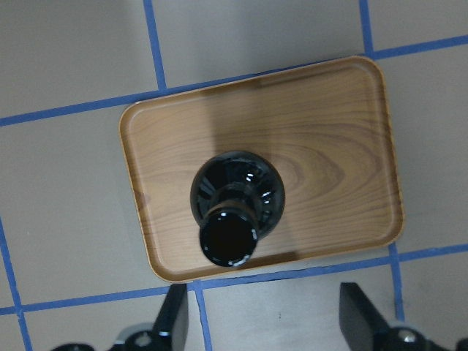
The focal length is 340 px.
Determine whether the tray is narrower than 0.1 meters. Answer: no
